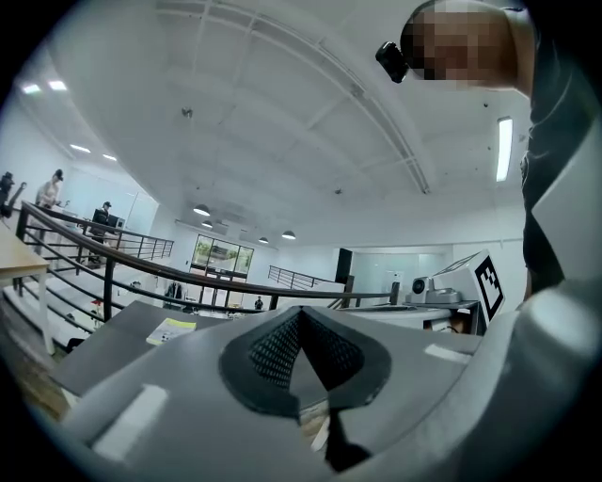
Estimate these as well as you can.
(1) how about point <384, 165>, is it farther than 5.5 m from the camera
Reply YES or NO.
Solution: NO.
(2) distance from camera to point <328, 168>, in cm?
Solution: 326 cm.
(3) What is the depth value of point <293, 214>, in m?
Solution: 6.10 m.
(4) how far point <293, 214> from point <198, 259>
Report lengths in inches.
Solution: 218 in.
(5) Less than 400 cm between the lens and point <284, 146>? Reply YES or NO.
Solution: YES.
